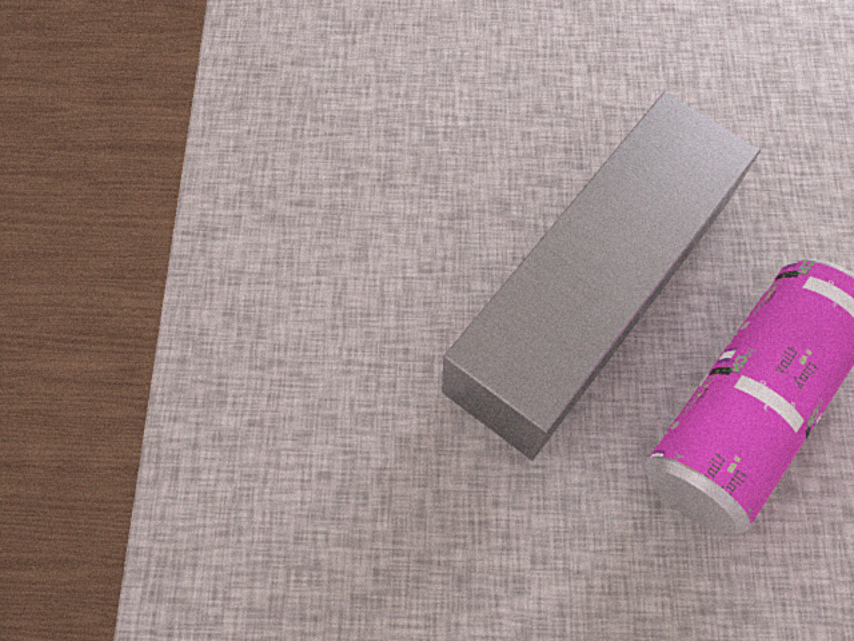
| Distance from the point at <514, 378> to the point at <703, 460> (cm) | 9.0 |
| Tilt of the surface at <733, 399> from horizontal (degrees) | 28 |
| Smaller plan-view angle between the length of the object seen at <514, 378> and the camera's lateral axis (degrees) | 52 |
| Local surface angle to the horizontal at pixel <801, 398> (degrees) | 27 |
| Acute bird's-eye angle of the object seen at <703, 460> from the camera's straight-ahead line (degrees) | 38 |
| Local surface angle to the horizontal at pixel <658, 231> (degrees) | 0 |
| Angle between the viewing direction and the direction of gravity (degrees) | 22 |
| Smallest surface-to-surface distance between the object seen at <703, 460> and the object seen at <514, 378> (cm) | 4.2 |
